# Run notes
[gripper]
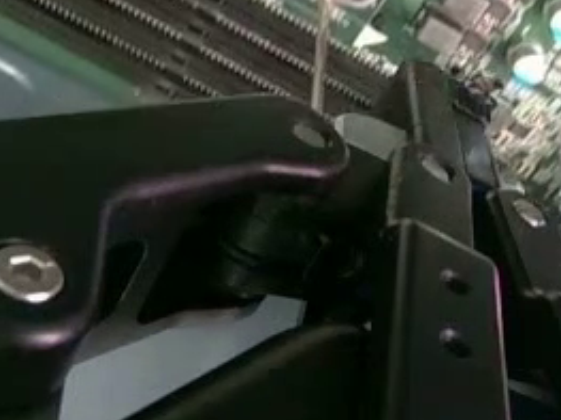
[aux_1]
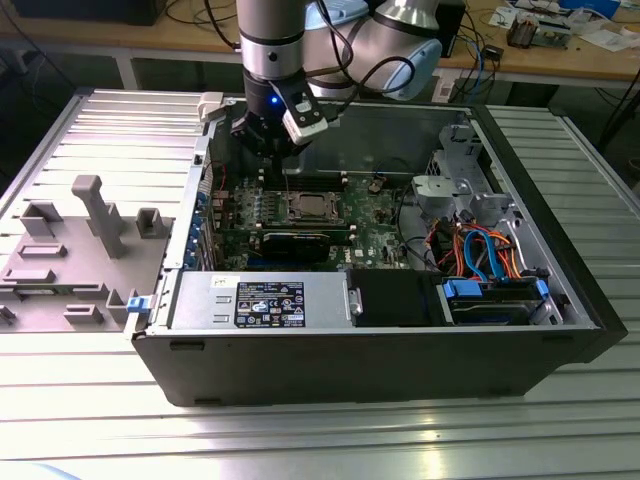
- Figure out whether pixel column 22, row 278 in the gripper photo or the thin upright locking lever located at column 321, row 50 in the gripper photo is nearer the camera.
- pixel column 22, row 278 in the gripper photo
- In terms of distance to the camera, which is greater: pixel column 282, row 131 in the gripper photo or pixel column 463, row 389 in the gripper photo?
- pixel column 282, row 131 in the gripper photo
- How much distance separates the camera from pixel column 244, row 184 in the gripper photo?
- 3.9 in
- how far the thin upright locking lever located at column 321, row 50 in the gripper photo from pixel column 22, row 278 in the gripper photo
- 5.8 in
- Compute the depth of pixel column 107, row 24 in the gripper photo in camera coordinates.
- 8.6 in
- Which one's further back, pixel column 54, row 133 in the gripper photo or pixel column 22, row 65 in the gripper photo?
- pixel column 22, row 65 in the gripper photo
